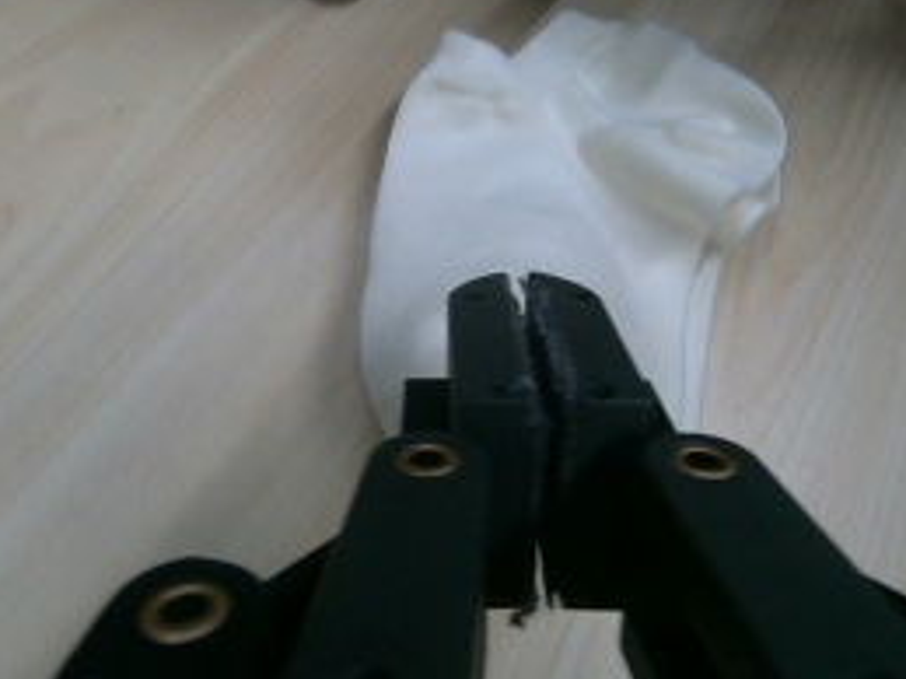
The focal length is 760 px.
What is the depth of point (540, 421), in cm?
7.2
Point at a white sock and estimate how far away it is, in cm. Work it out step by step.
Position in the image: (582, 162)
Edges: (379, 208), (719, 257)
Apparent size = √((719 − 379)² + (257 − 208)²) = 344 px
Actual size ≈ 8.5 cm
Depth = focal length × actual size ÷ apparent size = 760 × 8.5 ÷ 344 = 18.8 cm
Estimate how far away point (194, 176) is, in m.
0.185
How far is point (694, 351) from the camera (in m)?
0.182
